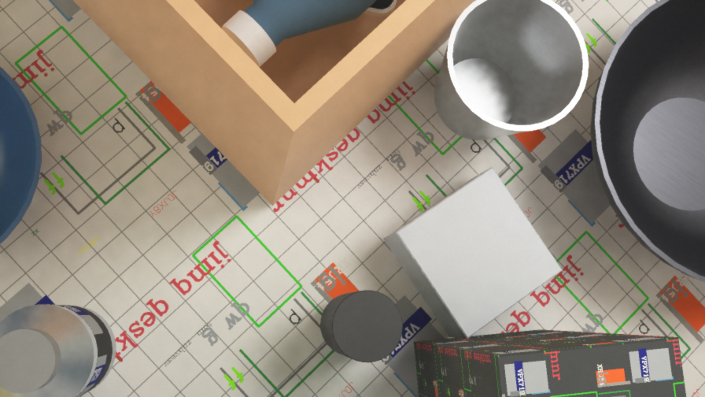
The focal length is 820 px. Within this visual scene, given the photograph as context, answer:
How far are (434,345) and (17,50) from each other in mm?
317

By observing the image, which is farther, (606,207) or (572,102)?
(606,207)

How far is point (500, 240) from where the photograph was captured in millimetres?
497

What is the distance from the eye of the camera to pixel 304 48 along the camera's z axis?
0.542 meters

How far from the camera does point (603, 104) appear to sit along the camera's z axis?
1.753 feet

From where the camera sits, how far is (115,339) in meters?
0.504

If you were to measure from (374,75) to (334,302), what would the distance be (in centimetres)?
17.1

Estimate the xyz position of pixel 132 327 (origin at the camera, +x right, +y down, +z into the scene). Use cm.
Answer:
(-13.5, 7.9, 50.6)

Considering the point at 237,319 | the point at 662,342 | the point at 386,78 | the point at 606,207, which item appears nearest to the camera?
the point at 662,342

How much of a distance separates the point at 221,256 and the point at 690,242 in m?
0.307

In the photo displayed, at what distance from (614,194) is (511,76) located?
116 millimetres

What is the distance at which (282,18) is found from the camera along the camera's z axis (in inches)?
17.63

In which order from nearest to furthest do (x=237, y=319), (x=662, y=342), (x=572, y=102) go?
(x=662, y=342), (x=572, y=102), (x=237, y=319)

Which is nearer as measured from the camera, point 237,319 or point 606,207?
point 237,319

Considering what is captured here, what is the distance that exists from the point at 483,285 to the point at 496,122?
9.9cm

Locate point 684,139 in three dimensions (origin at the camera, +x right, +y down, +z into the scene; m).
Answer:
(0.229, -0.041, 0.567)

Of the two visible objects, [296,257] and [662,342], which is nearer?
[662,342]

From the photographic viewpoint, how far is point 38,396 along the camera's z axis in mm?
410

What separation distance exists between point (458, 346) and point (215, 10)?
0.880ft

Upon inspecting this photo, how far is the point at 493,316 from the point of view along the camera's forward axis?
0.491 meters

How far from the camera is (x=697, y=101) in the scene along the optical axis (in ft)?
1.878

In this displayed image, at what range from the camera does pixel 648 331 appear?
1.802 ft

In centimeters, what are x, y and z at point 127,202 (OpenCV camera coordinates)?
(-14.1, 0.2, 51.6)
